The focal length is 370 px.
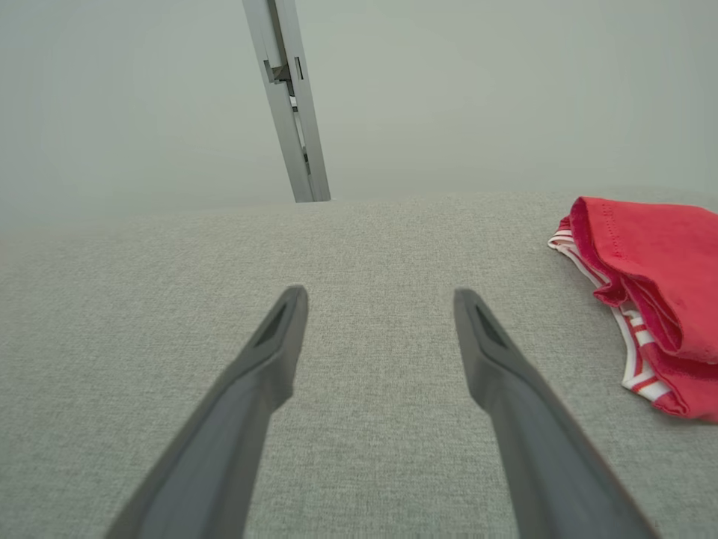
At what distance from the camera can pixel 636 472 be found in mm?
159

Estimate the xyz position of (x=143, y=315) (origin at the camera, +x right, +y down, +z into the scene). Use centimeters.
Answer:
(-16.7, 3.6, 28.8)

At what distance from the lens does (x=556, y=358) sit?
21.1 centimetres

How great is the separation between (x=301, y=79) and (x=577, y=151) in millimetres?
518

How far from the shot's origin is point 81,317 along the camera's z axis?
29.9 cm

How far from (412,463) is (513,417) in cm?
12.3

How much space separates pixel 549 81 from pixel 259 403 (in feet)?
2.357

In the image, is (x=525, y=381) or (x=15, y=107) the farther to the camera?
(x=15, y=107)

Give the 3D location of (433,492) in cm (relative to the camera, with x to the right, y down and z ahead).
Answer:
(3.4, 10.1, 16.5)

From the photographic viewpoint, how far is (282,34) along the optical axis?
615mm

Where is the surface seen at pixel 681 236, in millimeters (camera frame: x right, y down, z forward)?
(211, -21, 231)

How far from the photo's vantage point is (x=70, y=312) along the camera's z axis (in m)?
0.307

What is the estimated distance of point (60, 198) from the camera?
0.813 metres

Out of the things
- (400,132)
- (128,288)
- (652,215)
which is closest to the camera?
(652,215)

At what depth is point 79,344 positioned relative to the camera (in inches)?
10.71

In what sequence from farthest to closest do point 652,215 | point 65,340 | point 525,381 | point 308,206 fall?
1. point 308,206
2. point 65,340
3. point 652,215
4. point 525,381

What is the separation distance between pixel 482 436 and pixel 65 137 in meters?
0.922

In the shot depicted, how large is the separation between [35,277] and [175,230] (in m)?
0.139

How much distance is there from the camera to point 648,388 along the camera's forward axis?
0.595 feet

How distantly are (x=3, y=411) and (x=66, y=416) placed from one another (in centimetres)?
5.2

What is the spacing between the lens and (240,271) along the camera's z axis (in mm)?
322

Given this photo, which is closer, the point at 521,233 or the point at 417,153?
the point at 521,233

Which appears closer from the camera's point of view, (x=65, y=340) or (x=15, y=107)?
(x=65, y=340)
